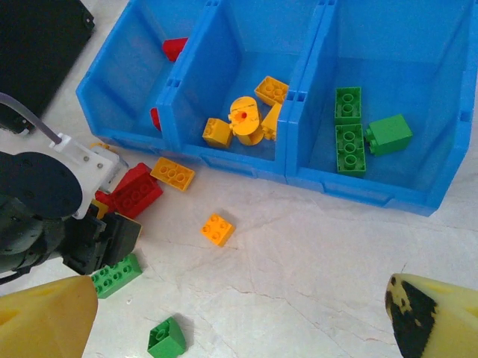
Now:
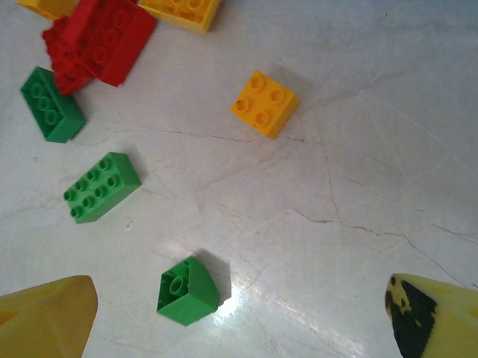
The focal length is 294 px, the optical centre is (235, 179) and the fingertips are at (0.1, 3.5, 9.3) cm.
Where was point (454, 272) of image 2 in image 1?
[308, 316]
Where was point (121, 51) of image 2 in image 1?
[140, 202]
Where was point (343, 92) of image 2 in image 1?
[255, 225]
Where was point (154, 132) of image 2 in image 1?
[154, 241]
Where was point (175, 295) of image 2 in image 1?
[160, 340]
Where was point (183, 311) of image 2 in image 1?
[164, 349]
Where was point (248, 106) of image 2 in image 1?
[209, 229]
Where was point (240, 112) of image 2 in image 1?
[204, 233]
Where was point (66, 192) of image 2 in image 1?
[92, 276]
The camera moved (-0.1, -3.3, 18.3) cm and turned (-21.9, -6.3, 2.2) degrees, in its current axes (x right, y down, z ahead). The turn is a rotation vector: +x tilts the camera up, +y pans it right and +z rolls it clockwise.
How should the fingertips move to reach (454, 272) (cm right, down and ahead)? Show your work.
In image 1: (308, 316)
Lens distortion: small
Corrected for the turn = (308, 316) rotated by (21.9, 6.3, -2.2) degrees = (338, 194)
Parallax in x = 338 − 454 = -116 px
Pixels from centre = 338 − 235 = 103 px
Depth = (focal length × move right − pixels from centre × move ahead) / parallax = (294 × (-0.1) − 103 × 18.3) / (-116) = (-29.4 − 1884.9) / (-116) = -1914.3 / (-116) = 16.5 cm
Right of the camera = (x − centre x) × depth / focal length = (454 − 235) × 16.5 / 294 = 12.3 cm
Down from the camera = (y − centre y) × depth / focal length = (272 − 179) × 16.5 / 294 = 5.2 cm
From the fingertips = (right, down, depth) − fingertips = (12.3, 5.2, 16.5) − (0.1, 3.5, 9.3) = (12.2, 1.7, 7.2) cm
Between the fingers? no
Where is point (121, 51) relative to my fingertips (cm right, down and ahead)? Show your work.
In image 1: (140, 202)
Lens distortion: small
Corrected for the turn = (140, 202) rotated by (21.9, 6.3, -2.2) degrees = (171, 91)
Parallax in x = 171 − 121 = 50 px
Pixels from centre = 171 − 235 = -64 px
Depth = (focal length × move right − pixels from centre × move ahead) / parallax = (294 × (-0.1) − (-64) × 18.3) / 50 = (-29.4 − (-1171.2)) / 50 = 1141.8 / 50 = 22.8 cm
Right of the camera = (x − centre x) × depth / focal length = (121 − 235) × 22.8 / 294 = -8.8 cm
Down from the camera = (y − centre y) × depth / focal length = (51 − 179) × 22.8 / 294 = -9.9 cm
From the fingertips = (right, down, depth) − fingertips = (-8.8, -9.9, 22.8) − (0.1, 3.5, 9.3) = (-8.9, -13.4, 13.5) cm
Between the fingers? no
